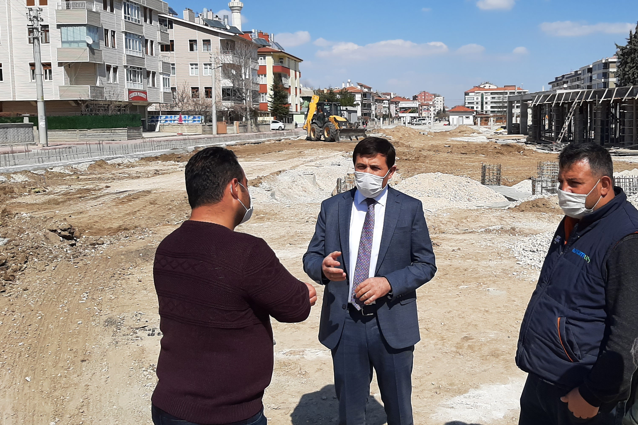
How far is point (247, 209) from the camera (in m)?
2.04
